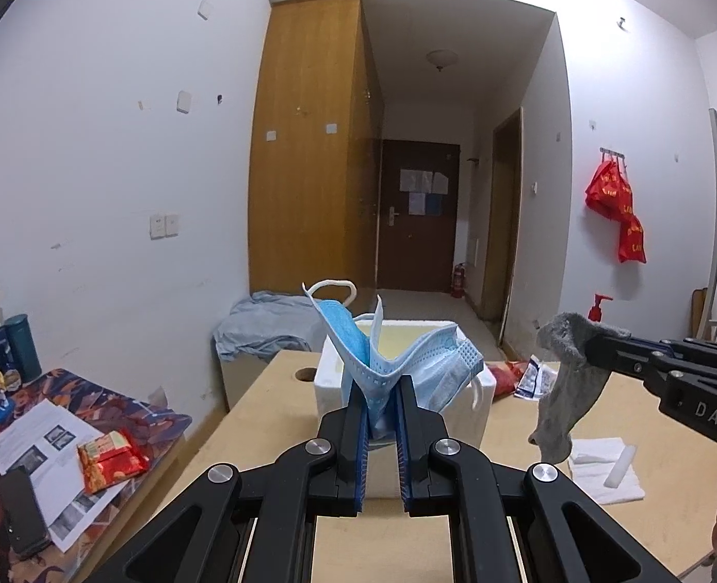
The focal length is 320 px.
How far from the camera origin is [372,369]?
11.8 centimetres

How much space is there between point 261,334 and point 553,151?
6.615 feet

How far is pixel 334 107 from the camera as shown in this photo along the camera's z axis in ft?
5.203

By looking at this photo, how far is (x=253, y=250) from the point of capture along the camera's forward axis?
1.844 metres

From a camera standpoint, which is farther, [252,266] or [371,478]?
[252,266]

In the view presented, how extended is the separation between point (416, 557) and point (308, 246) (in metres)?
1.682

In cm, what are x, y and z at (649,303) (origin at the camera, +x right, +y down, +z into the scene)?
(194.2, 5.7, 146.1)

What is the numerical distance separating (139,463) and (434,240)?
13.696 ft

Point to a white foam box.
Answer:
[460, 398]

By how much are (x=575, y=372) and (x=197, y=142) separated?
1.521 metres

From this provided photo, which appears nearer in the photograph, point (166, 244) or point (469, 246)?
point (166, 244)

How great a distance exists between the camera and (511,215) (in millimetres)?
2675

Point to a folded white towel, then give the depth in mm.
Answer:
(602,465), 302 mm

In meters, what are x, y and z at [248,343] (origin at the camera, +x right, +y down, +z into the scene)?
(-0.516, 0.240, 1.416)

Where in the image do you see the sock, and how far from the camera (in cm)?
(566, 387), 16.5 cm

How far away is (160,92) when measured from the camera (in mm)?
861

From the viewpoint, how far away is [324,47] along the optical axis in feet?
4.900

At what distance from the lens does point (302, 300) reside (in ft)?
5.879

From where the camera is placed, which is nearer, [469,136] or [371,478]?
[371,478]

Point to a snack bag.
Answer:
[110, 459]

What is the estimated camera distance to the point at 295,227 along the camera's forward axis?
1.778 m
